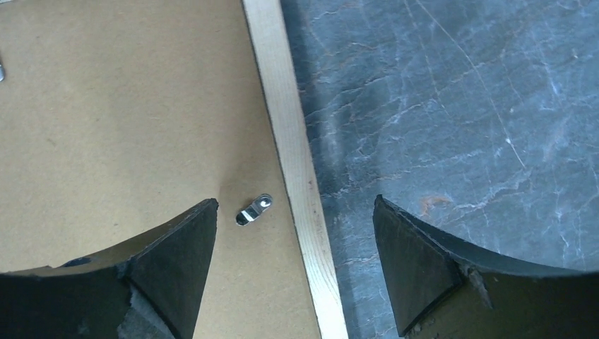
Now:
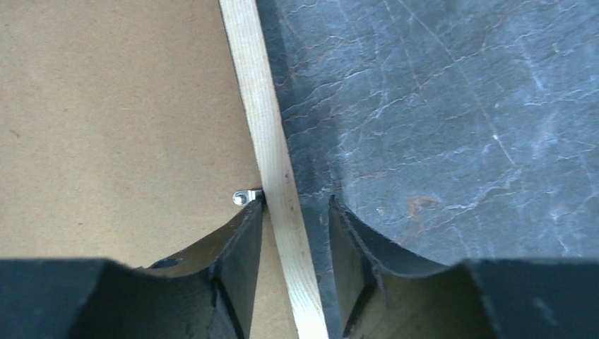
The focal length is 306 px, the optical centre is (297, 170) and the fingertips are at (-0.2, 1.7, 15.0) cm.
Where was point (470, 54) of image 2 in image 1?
[489, 60]
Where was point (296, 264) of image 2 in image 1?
[317, 261]
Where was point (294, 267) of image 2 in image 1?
[315, 263]
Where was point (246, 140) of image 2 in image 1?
[271, 148]
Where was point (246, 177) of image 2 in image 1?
[271, 182]
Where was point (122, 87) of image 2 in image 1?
[151, 98]
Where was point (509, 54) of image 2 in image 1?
[528, 60]
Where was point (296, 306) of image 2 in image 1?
[316, 296]
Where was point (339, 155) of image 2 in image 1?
[358, 158]
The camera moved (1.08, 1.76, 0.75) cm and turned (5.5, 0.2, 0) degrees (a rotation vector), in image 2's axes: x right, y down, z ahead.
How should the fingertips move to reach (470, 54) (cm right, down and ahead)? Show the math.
Same point in image 1: (489, 60)
Lens distortion: small
Without the rotation = (489, 60) rotated by (-5.5, -0.2, 0) degrees = (482, 92)
Parallax in y = 92 - 54 = 38 px
Pixels from centre = 92 - 170 = -78 px
Depth = (focal length * move down - pixels from centre * move ahead) / parallax = (306 * 1.76 - (-78) * 0.75) / 38 = (538.56 - (-58.5)) / 38 = 597.06 / 38 = 15.7 cm
Right of the camera = (x - centre x) * depth / focal length = (470 - 297) * 15.7 / 306 = 8.9 cm
Down from the camera = (y - centre y) * depth / focal length = (54 - 170) * 15.7 / 306 = -6.0 cm
From the fingertips = (right, down, depth) - fingertips = (8.9, -6.0, 15.7) - (-0.2, 1.7, 15.0) = (9.1, -7.7, 0.7) cm
Between the fingers? no
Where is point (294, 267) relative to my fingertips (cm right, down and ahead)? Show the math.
Same point in image 1: (315, 263)
Lens distortion: small
Without the rotation = (315, 263) rotated by (-5.5, -0.2, 0) degrees = (315, 296)
Parallax in y = 296 - 267 = 29 px
Pixels from centre = 296 - 170 = 126 px
Depth = (focal length * move down - pixels from centre * move ahead) / parallax = (306 * 1.76 - 126 * 0.75) / 29 = (538.56 - 94.5) / 29 = 444.06 / 29 = 15.3 cm
Right of the camera = (x - centre x) * depth / focal length = (294 - 297) * 15.3 / 306 = -0.2 cm
Down from the camera = (y - centre y) * depth / focal length = (267 - 170) * 15.3 / 306 = 4.9 cm
From the fingertips = (right, down, depth) - fingertips = (-0.2, 4.9, 15.3) - (-0.2, 1.7, 15.0) = (0.0, 3.2, 0.3) cm
Between the fingers? no
